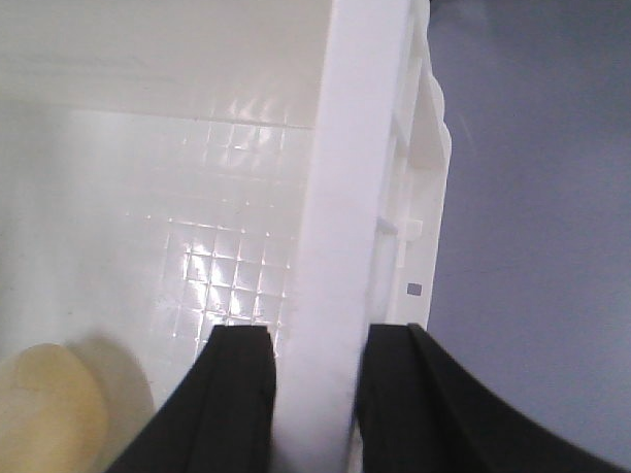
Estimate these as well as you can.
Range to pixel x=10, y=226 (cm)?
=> 38.4 cm
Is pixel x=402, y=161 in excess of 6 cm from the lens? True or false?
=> true
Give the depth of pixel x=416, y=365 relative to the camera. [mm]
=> 94 mm
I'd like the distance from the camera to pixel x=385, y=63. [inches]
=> 4.0 in
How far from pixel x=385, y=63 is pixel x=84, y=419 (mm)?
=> 300 mm
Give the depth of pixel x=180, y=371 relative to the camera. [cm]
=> 34.2 cm
